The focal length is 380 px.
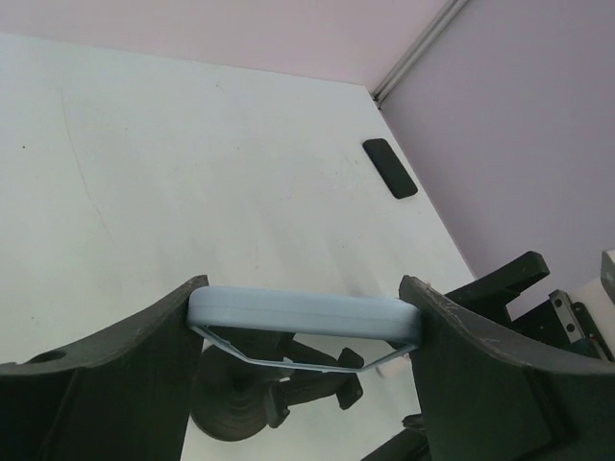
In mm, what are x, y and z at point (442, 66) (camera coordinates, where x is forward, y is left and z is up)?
(865, -306, 387)

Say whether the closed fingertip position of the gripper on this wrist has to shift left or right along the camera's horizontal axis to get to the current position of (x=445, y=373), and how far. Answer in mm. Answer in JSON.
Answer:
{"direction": "right", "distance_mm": 37}

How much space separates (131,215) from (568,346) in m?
0.478

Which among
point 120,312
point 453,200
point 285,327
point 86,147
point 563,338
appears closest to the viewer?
point 285,327

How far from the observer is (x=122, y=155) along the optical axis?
51.8cm

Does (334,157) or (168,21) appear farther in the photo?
(334,157)

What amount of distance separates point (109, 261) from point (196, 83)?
372mm

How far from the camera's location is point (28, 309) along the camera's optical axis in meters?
0.380

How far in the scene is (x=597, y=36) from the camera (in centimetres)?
64.0

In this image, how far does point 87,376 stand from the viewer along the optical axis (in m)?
0.069

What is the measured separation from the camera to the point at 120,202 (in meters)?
0.485

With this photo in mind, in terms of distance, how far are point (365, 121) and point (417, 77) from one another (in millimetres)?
187

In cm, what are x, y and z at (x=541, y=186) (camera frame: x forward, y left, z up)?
(73.9, -45.8, 9.3)

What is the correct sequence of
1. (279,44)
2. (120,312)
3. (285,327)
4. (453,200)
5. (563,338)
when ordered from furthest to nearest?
1. (453,200)
2. (279,44)
3. (120,312)
4. (563,338)
5. (285,327)

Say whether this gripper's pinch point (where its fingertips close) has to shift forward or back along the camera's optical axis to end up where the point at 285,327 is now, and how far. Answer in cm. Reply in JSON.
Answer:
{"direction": "back", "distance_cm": 4.1}

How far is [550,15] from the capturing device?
2.258ft

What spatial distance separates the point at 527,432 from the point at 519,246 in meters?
0.832

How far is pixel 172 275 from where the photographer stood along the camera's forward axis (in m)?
0.472

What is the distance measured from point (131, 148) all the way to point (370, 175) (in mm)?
457

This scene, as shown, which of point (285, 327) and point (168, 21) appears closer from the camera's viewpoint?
point (285, 327)

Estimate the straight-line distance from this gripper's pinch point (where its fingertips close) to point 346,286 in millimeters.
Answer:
463

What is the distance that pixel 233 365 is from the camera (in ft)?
1.441

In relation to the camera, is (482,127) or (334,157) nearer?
(334,157)

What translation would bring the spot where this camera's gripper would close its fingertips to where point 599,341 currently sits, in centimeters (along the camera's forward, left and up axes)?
(9.5, -19.1, -5.3)

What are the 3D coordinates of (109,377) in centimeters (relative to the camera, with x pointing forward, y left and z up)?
(7.6, 4.1, -2.9)

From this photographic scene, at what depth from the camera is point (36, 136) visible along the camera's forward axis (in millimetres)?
470

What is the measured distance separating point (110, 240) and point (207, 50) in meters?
0.408
